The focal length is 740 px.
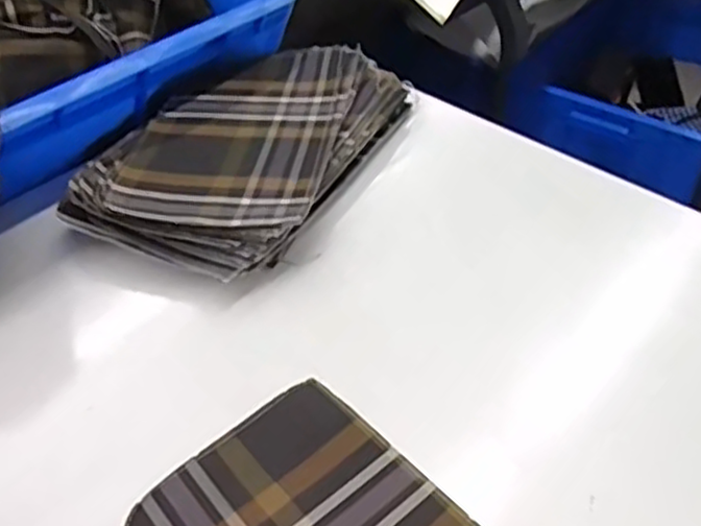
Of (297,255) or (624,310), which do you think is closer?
(297,255)

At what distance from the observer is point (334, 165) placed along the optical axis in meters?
0.56

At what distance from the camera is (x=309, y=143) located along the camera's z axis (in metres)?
0.57

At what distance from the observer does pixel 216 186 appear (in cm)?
53.6

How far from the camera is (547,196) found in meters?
0.65

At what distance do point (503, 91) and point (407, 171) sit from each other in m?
0.67

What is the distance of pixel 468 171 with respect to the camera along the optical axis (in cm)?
64.5

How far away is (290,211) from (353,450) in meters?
0.18

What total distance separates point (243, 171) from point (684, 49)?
3.935 ft

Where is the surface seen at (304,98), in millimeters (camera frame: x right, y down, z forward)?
(-39, -138, 622)

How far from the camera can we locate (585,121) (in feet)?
3.75

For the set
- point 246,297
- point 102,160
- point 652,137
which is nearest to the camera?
point 246,297

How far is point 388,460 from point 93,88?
36.5 cm

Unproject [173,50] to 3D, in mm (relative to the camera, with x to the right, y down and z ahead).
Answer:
(-146, -175, 611)

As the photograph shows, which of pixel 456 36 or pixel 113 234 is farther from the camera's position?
pixel 456 36

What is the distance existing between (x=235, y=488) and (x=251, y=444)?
0.03 meters

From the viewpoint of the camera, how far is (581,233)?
64.1 centimetres

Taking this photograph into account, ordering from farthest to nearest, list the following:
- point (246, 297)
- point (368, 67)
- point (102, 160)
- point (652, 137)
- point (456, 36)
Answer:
point (456, 36) → point (652, 137) → point (368, 67) → point (102, 160) → point (246, 297)

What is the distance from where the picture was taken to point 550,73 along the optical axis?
4.139 ft

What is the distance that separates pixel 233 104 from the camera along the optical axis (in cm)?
62.1

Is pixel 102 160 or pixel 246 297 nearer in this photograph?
pixel 246 297

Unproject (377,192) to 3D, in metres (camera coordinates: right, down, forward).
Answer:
(0.021, -0.057, 0.595)

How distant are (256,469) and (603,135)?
90.5cm
